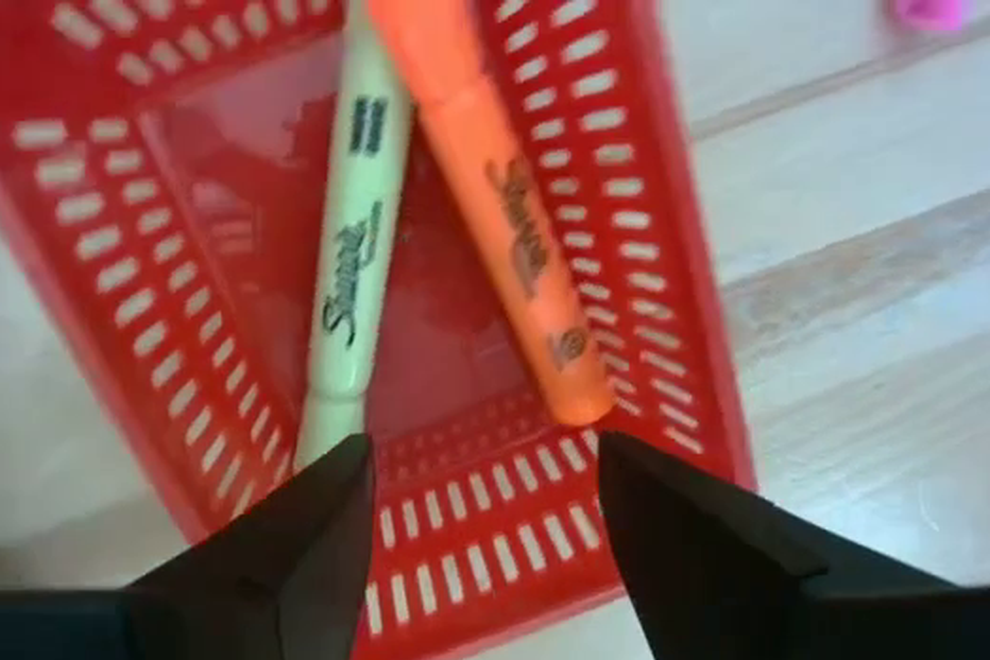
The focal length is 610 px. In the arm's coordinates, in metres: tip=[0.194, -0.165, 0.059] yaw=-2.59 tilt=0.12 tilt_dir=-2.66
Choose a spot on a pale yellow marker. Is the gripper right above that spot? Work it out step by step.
Pale yellow marker: pixel (346, 265)
Spot straight below the gripper: (426, 321)
Offset right in the picture ≈ -0.023 m
Offset up in the picture ≈ 0.022 m
Picture right, in the arm's axes = (cos(yaw), sin(yaw)) = (cos(-2.59), sin(-2.59)) = (-0.852, -0.524)
Picture up, in the arm's axes = (-sin(yaw), cos(yaw)) = (0.524, -0.852)
Move = offset right × picture right + offset up × picture up = -0.023 × (-0.852, -0.524) + 0.022 × (0.524, -0.852) = (0.031, -0.007) m
Goal = tip + move = (0.194, -0.165) + (0.031, -0.007) = (0.225, -0.172) m
Distance to move = √(0.031² + (-0.007)²) = 0.032 m
Lined up (within 0.02 m)? 0.032 ≥ 0.02, so no
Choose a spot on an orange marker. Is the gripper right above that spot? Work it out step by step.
Orange marker: pixel (503, 199)
Spot straight below the gripper: (426, 321)
Offset right in the picture ≈ 0.013 m
Offset up in the picture ≈ 0.039 m
Picture right, in the arm's axes = (cos(yaw), sin(yaw)) = (cos(-2.59), sin(-2.59)) = (-0.852, -0.524)
Picture up, in the arm's axes = (-sin(yaw), cos(yaw)) = (0.524, -0.852)
Move = offset right × picture right + offset up × picture up = 0.013 × (-0.852, -0.524) + 0.039 × (0.524, -0.852) = (0.009, -0.040) m
Goal = tip + move = (0.194, -0.165) + (0.009, -0.040) = (0.203, -0.205) m
Distance to move = √(0.009² + (-0.040)²) = 0.041 m
Lined up (within 0.02 m)? 0.041 ≥ 0.02, so no
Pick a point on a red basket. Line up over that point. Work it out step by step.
Red basket: pixel (112, 284)
Spot straight below the gripper: (426, 321)
Offset right in the picture ≈ -0.075 m
Offset up in the picture ≈ 0.021 m
Picture right, in the arm's axes = (cos(yaw), sin(yaw)) = (cos(-2.59), sin(-2.59)) = (-0.852, -0.524)
Picture up, in the arm's axes = (-sin(yaw), cos(yaw)) = (0.524, -0.852)
Move = offset right × picture right + offset up × picture up = -0.075 × (-0.852, -0.524) + 0.021 × (0.524, -0.852) = (0.075, 0.021) m
Goal = tip + move = (0.194, -0.165) + (0.075, 0.021) = (0.269, -0.144) m
Distance to move = √(0.075² + 0.021²) = 0.078 m
Lined up before the move (within 0.02 m)? 0.078 ≥ 0.02, so no
